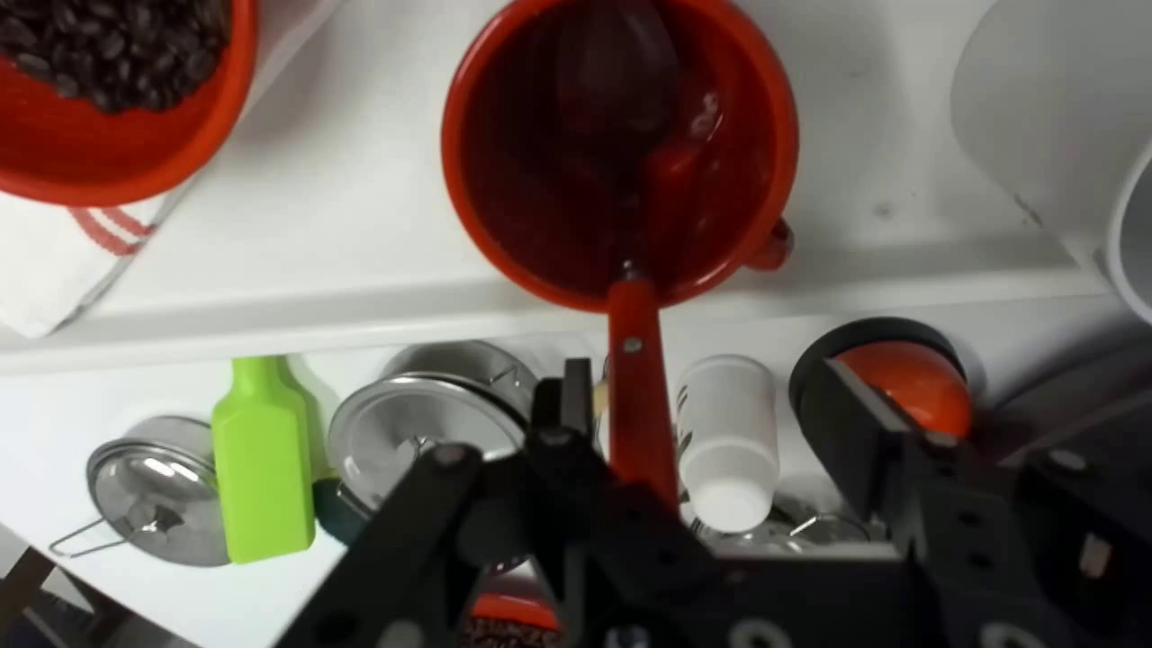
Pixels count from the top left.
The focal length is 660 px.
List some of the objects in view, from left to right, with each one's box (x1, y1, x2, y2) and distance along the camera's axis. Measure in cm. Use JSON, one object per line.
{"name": "white towel", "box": [0, 0, 343, 338], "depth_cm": 31.2}
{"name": "coffee beans", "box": [0, 0, 231, 113], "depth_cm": 23.8}
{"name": "red bowl", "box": [0, 0, 259, 207], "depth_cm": 23.5}
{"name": "small metal pot", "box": [50, 417, 230, 566], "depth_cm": 36.8}
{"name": "green silicone spatula", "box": [212, 356, 315, 562], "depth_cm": 33.2}
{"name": "small metal pot", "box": [328, 341, 537, 510], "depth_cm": 28.8}
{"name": "white plastic cup", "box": [676, 356, 779, 533], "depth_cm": 26.8}
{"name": "red and black object", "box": [789, 317, 972, 438], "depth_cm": 26.6}

